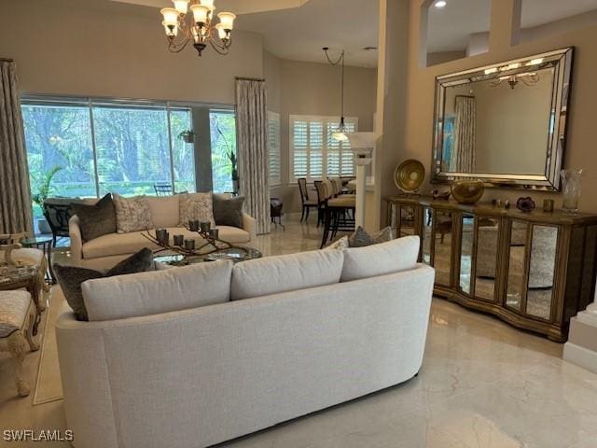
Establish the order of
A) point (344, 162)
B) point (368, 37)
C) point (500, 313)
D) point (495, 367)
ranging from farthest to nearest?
point (344, 162) > point (368, 37) > point (500, 313) > point (495, 367)

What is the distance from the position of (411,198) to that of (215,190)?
156 inches

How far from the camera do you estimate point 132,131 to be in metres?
6.52

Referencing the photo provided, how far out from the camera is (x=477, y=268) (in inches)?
148

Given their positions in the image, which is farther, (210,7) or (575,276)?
(210,7)

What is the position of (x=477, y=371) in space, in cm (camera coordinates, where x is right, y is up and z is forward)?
(119, -98, 275)

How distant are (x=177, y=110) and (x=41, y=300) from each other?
3.93 metres

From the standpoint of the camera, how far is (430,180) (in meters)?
4.76

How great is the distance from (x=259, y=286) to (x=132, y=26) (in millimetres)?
5658

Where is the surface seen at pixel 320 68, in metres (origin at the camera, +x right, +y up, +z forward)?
(0.49, 3.50, 9.30)

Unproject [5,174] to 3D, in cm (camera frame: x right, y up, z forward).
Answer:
(-393, 67, 554)

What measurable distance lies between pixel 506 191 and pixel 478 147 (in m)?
0.56

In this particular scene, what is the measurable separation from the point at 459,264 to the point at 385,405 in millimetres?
1968

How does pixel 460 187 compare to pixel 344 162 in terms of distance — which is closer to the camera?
pixel 460 187

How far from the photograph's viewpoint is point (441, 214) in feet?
13.4

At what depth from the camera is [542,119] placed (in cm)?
355

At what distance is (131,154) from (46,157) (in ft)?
3.84

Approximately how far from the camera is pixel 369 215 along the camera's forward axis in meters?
5.23

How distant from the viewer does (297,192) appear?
30.8 feet

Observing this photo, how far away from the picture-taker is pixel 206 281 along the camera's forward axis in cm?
195

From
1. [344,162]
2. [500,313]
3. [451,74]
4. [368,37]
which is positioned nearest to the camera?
[500,313]

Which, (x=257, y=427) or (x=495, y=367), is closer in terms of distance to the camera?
(x=257, y=427)

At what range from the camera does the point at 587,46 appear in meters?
3.20
